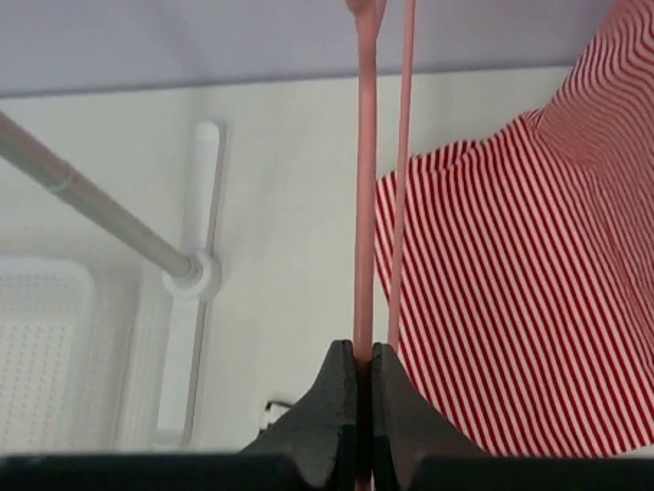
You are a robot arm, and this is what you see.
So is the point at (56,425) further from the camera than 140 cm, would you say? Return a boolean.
False
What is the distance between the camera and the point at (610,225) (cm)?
Around 48.6 cm
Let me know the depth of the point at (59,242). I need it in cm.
Around 69.5 cm
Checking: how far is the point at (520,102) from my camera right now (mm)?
Around 619 mm
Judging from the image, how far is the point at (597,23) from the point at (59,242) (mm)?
Around 643 mm
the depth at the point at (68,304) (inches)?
Around 24.5 in
